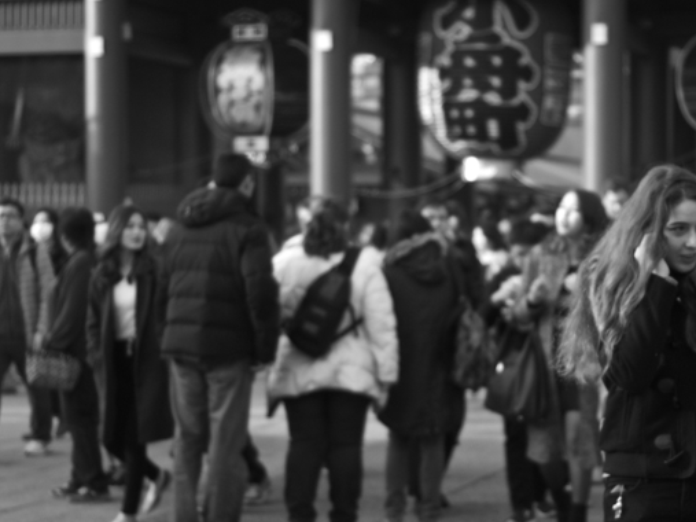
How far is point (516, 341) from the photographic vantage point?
8087 mm

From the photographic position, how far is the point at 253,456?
31.6ft

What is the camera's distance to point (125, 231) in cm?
868

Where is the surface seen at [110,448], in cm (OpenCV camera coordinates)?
(-124, 98, 858)

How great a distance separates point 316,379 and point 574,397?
126cm

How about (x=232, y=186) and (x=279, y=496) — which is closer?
(x=232, y=186)

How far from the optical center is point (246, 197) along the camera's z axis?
8.04m

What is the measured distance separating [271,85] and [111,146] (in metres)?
2.37

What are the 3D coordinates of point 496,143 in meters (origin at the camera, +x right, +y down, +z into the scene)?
(1.79, -1.41, 19.76)

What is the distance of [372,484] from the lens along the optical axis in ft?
33.1

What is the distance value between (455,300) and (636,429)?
14.8 ft

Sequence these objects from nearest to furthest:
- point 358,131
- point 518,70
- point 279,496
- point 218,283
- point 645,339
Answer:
1. point 645,339
2. point 218,283
3. point 279,496
4. point 518,70
5. point 358,131

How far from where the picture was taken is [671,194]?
4148mm

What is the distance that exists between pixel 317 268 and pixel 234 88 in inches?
544

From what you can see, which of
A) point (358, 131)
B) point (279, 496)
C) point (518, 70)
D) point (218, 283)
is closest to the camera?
point (218, 283)

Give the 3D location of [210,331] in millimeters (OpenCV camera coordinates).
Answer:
(-639, 330, 7663)

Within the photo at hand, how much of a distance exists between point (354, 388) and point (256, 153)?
1400cm

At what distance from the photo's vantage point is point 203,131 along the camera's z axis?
85.4ft

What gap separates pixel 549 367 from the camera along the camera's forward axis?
7943 mm

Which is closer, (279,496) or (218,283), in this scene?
(218,283)

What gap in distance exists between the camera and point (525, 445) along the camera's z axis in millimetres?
8334

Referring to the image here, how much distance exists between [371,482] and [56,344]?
2.14m

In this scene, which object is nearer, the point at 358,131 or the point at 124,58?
the point at 124,58
